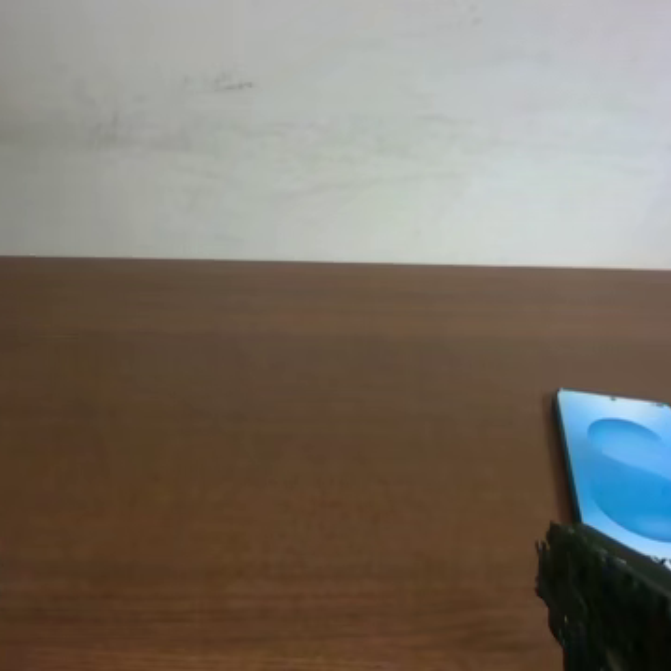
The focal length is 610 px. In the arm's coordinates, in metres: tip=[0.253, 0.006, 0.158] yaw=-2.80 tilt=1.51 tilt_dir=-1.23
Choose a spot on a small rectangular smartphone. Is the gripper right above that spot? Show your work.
Small rectangular smartphone: at (643, 500)
Going straight down, the gripper lands: below the picture
Gap right in the picture ≈ 0.204 m
Gap up in the picture ≈ 0.178 m
Picture right, in the arm's axes = (cos(yaw), sin(yaw)) = (cos(-2.80), sin(-2.80)) = (-0.942, -0.335)
Picture up, in the arm's axes = (-sin(yaw), cos(yaw)) = (0.335, -0.942)
Move = gap right × picture right + gap up × picture up = 0.204 × (-0.942, -0.335) + 0.178 × (0.335, -0.942) = (-0.133, -0.236) m
New position = tip + move = (0.253, 0.006) + (-0.133, -0.236) = (0.120, -0.230) m
Length of the move = √((-0.133)² + (-0.236)²) = 0.271 m
Lined up (within 0.02 m)? 0.271 ≥ 0.02, so no
